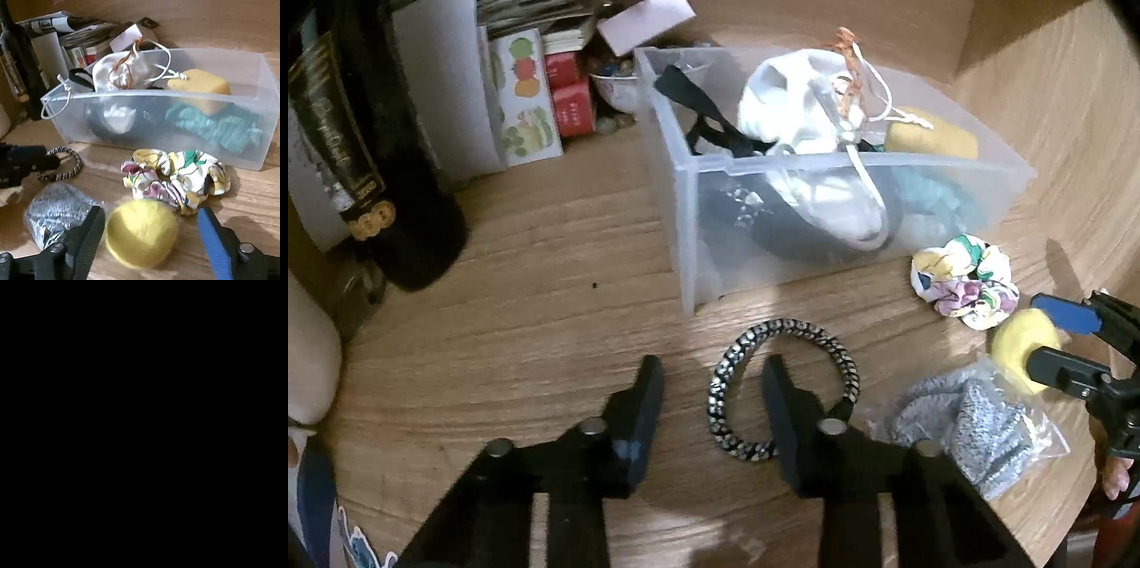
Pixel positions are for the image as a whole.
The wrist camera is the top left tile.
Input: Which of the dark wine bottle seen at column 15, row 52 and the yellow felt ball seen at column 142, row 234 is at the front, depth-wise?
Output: the yellow felt ball
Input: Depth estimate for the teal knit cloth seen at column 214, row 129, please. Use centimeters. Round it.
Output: 15 centimeters
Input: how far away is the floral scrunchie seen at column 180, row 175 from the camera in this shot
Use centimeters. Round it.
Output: 15 centimeters
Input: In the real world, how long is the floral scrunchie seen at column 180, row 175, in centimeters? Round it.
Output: 9 centimeters
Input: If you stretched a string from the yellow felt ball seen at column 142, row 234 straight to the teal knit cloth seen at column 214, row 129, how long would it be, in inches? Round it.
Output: 4 inches
